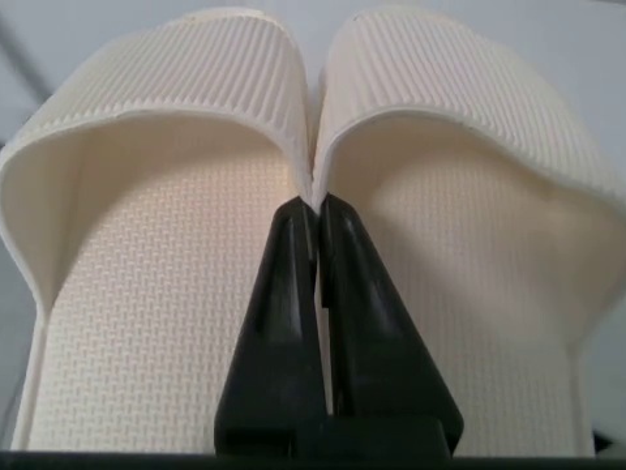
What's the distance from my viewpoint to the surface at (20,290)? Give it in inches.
Approximately 50.4 inches.
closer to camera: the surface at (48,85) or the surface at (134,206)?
Looks like the surface at (134,206).
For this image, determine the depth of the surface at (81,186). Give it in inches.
Looks like 7.4 inches.
